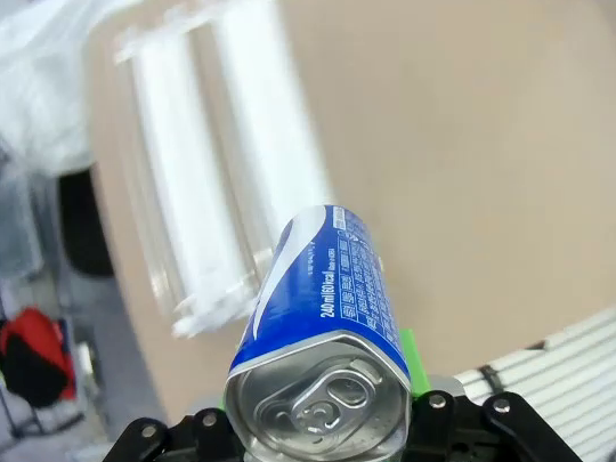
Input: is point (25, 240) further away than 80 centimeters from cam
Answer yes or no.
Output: Yes.
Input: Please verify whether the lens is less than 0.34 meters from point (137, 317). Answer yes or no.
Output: No.
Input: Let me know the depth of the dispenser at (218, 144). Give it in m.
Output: 0.474 meters.
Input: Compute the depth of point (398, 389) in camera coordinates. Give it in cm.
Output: 10.1 centimeters.
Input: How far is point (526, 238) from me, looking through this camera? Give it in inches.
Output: 17.2 inches.
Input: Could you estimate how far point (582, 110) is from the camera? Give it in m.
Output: 0.432 meters.
